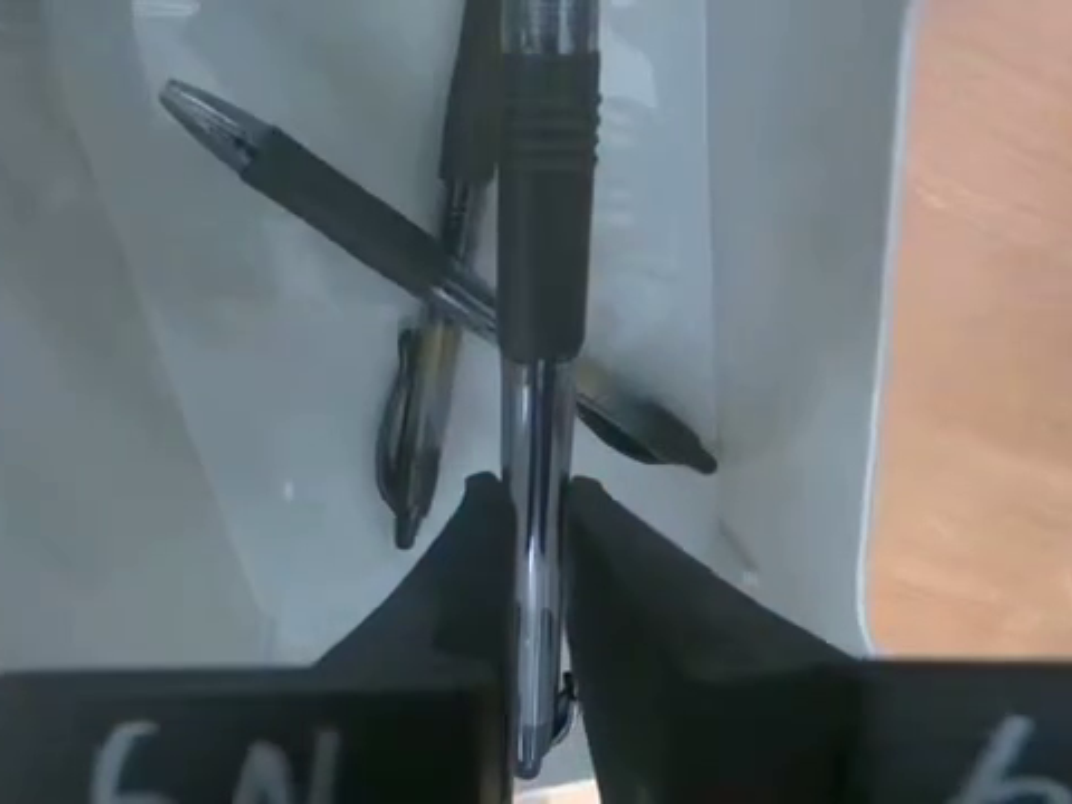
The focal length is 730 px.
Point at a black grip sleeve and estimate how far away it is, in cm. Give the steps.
Pixel: (550, 81)
Endpoints: (540, 359), (552, 55)
Span in the image = √((552 − 540)² + (359 − 55)²) = 304 px
Actual span ≈ 3.5 cm
Distance = focal length × actual span ÷ span in the image = 730 × 3.5 ÷ 304 = 8.4 cm
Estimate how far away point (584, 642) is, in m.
0.086
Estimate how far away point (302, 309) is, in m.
0.162
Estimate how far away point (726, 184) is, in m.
0.153
